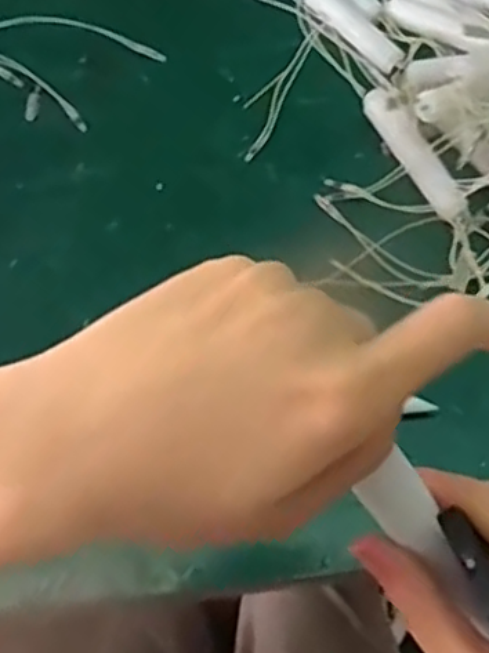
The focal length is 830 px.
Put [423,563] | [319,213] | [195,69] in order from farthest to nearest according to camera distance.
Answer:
[195,69] > [319,213] > [423,563]

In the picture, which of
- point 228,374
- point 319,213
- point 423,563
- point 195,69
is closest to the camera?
point 228,374

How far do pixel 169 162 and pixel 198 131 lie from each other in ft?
0.090

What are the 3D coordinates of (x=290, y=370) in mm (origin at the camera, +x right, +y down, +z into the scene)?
(12, 11, 209)

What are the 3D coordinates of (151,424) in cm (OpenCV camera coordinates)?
(-2.3, 2.4, 21.0)

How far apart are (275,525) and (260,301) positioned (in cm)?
5.9

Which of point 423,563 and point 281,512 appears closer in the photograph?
point 281,512

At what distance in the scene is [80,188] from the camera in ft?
1.595

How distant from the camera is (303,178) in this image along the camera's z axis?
1.567ft

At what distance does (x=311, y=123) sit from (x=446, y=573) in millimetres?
303

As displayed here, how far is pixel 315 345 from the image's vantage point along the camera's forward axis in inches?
8.31

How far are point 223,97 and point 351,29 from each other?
97 millimetres

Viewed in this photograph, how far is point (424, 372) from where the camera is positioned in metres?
0.219

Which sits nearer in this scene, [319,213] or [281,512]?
[281,512]

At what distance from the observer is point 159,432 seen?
209mm

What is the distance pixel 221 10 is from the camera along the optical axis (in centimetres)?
54.9

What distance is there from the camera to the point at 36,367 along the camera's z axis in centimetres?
22.1

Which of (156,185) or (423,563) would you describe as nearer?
(423,563)

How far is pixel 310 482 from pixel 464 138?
0.910 ft

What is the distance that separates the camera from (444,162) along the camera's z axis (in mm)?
446

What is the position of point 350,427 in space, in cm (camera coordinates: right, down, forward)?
(2.7, 2.5, 21.4)

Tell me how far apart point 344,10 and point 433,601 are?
393mm

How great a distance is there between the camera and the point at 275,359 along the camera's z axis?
211mm
